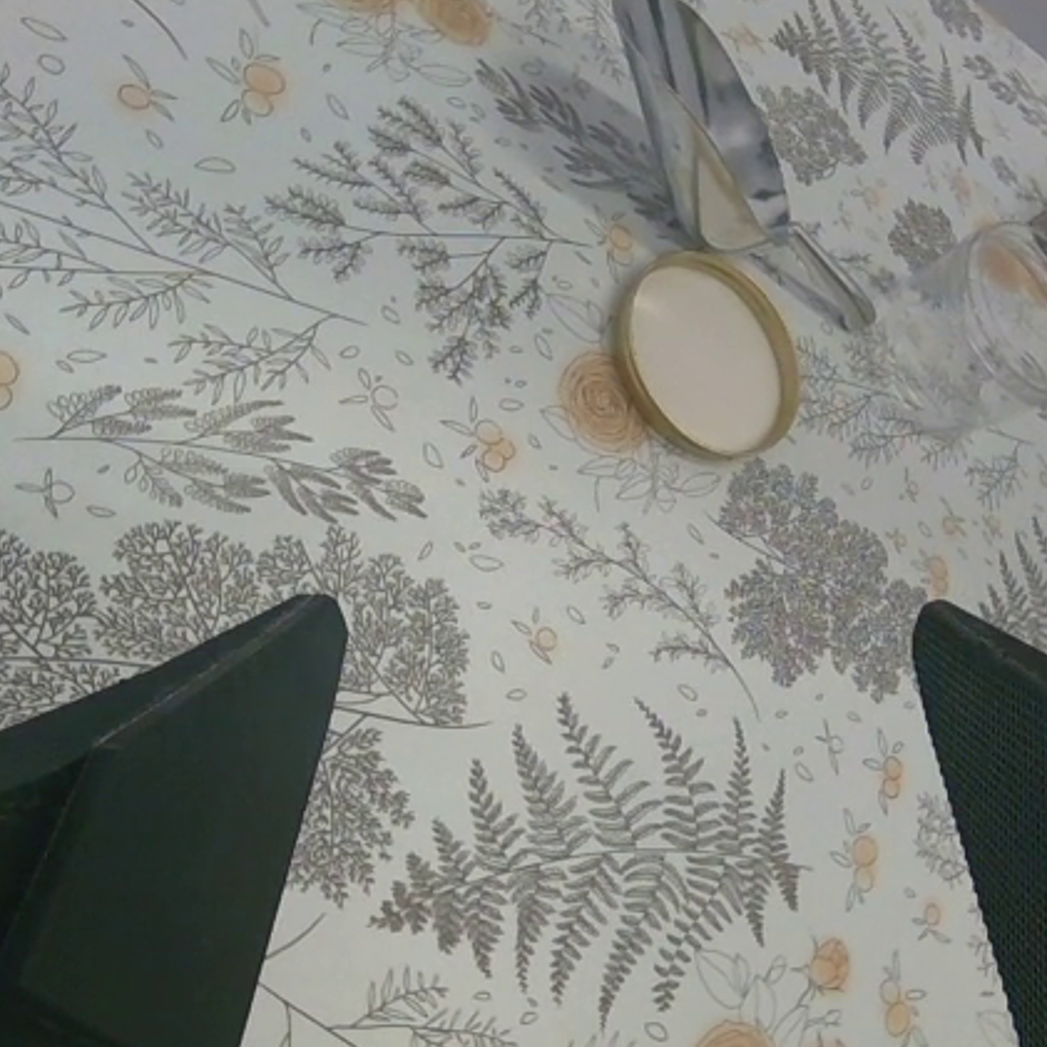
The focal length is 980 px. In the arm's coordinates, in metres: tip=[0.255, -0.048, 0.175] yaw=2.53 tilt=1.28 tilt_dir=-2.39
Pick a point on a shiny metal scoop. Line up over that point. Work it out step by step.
Shiny metal scoop: at (707, 123)
Spot straight below the gripper: (307, 725)
Gap right in the picture: about 0.108 m
Gap up in the picture: about 0.224 m
Picture right, in the arm's axes = (cos(yaw), sin(yaw)) = (cos(2.53), sin(2.53)) = (-0.819, 0.574)
Picture up, in the arm's axes = (-sin(yaw), cos(yaw)) = (-0.574, -0.819)
Move = gap right * picture right + gap up * picture up = 0.108 * (-0.819, 0.574) + 0.224 * (-0.574, -0.819) = (-0.217, -0.121) m
New position = tip + move = (0.255, -0.048) + (-0.217, -0.121) = (0.038, -0.169) m
Length of the move = sqrt((-0.217)^2 + (-0.121)^2) = 0.248 m
Lined up to begin with (within 0.02 m)? 0.248 >= 0.02, so no
